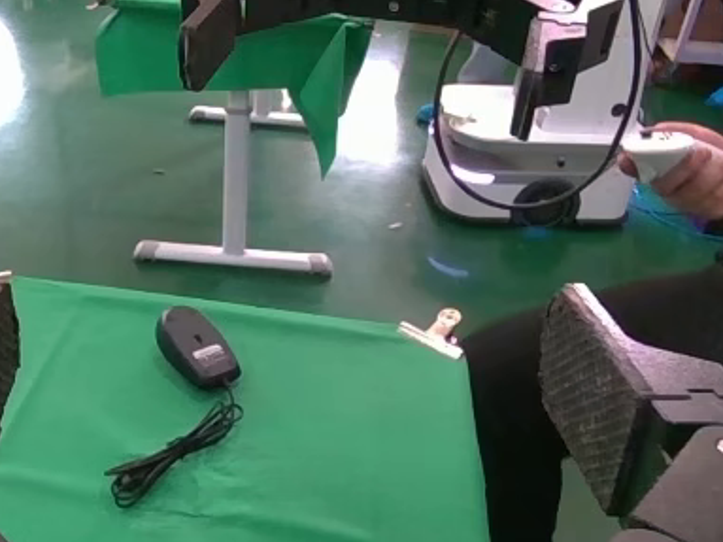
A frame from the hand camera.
How do the surface at (x=133, y=74) and the surface at (x=722, y=482) compare, which is closer to the camera? Answer in JSON. -> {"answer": "surface at (x=722, y=482)"}
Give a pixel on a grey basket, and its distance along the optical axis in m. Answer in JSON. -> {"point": null, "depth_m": null}
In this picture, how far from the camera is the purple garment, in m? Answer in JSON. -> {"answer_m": null}
Where in the image do you see a black mouse, and how far from the camera (in m)? Answer in JSON. -> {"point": [197, 344], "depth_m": 0.85}
